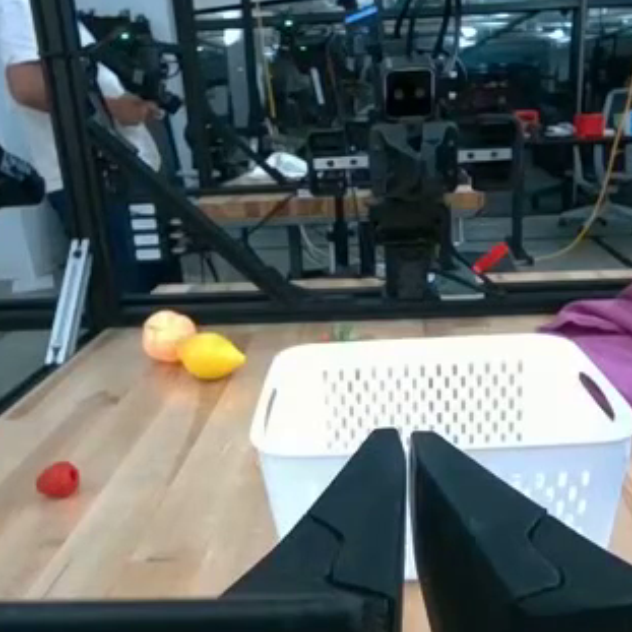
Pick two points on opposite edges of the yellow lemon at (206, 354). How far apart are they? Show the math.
Real size ≈ 4.9 cm
Edges: (190, 338), (228, 375)
Apparent size = √((228 − 190)² + (375 − 338)²) = 53 px
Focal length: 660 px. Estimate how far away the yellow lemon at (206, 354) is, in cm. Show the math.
Depth = focal length × real size / apparent size = 660 × 4.9 / 53 = 61.0 cm
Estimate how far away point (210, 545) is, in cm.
38.9
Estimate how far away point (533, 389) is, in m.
0.450
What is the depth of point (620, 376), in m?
0.559
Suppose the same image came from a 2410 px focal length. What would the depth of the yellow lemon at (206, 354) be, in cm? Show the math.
Depth = focal length × real size / apparent size = 2410 × 4.9 / 53 = 222.8 cm
